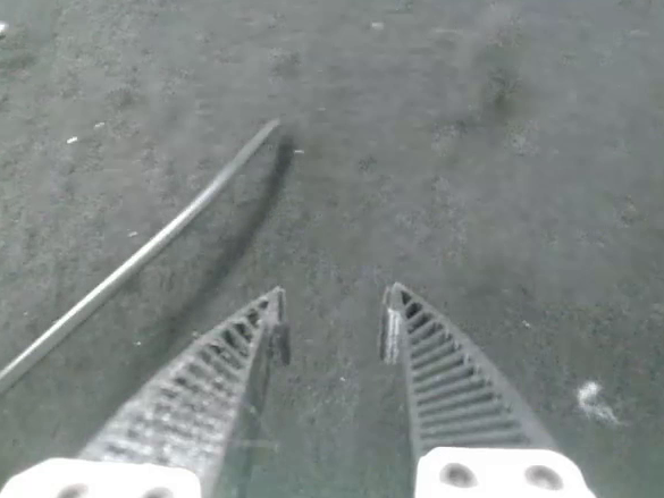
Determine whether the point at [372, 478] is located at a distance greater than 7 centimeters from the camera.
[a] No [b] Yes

b

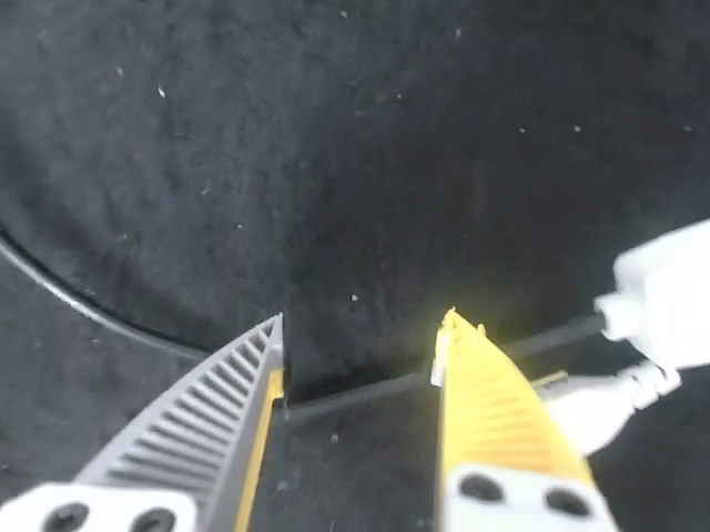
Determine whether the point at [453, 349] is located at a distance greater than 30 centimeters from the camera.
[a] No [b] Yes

a

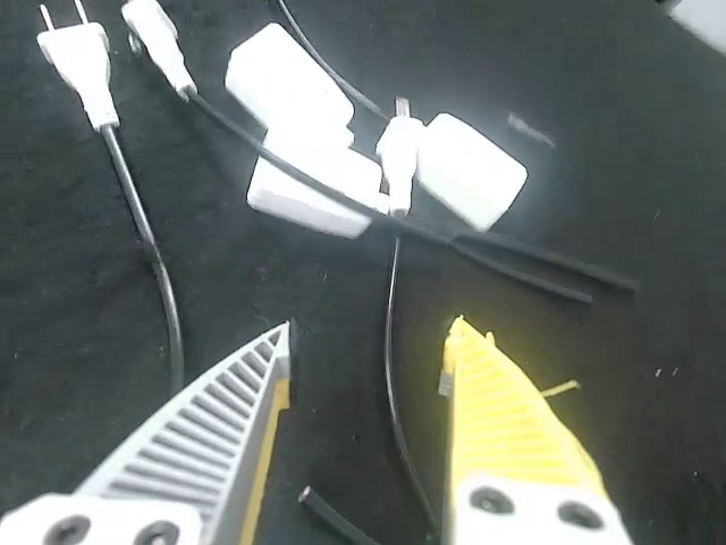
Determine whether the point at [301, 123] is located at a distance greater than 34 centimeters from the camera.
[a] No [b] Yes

a

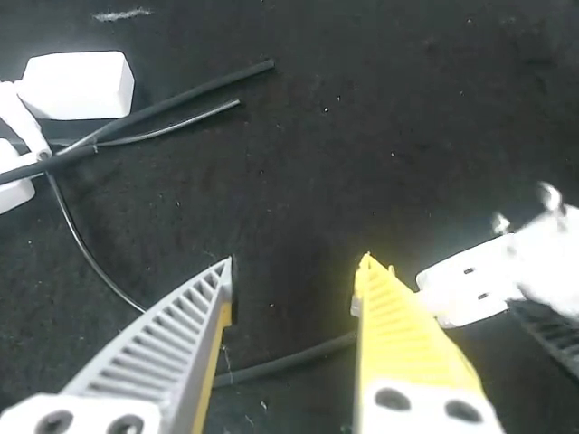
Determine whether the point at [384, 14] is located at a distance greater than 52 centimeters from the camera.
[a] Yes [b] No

b

